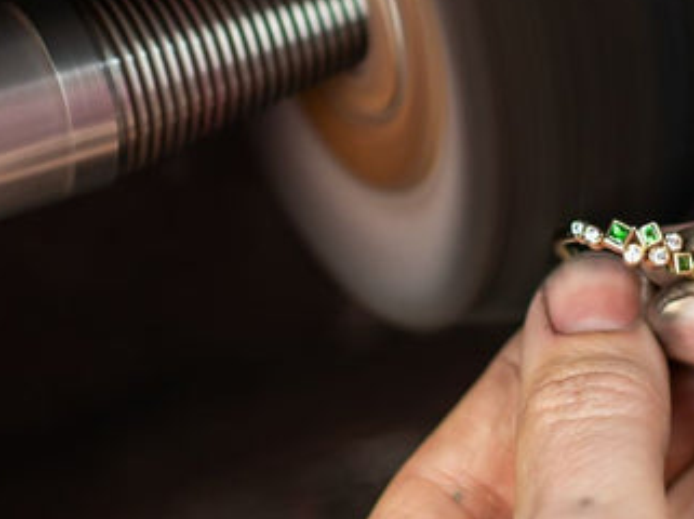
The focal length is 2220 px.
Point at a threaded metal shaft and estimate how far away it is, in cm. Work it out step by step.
Location: (219, 46)
Edge pixels: (111, 78), (364, 1)
Apparent span = sqrt((364 - 111)**2 + (78 - 1)**2) = 264 px
Physical span ~ 4.3 cm
Depth = focal length * physical span / apparent span = 2220 * 4.3 / 264 = 36.2 cm
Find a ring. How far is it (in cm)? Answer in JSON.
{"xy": [634, 247], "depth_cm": 29.6}
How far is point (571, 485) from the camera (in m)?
0.258
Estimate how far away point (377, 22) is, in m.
0.386
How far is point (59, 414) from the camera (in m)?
0.444
